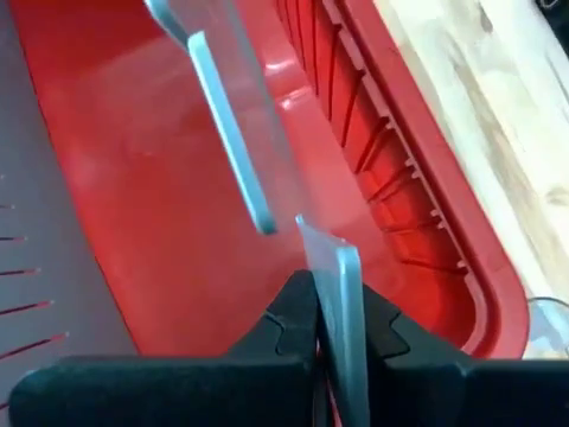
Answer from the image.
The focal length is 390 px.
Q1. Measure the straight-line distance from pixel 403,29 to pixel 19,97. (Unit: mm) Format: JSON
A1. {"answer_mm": 435}

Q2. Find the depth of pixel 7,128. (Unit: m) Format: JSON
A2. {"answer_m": 0.389}

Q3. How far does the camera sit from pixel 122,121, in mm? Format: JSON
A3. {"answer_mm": 433}

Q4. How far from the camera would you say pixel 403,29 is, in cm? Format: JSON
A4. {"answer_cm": 42.9}

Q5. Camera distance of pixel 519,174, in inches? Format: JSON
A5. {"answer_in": 15.9}

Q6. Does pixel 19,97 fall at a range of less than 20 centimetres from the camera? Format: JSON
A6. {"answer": false}

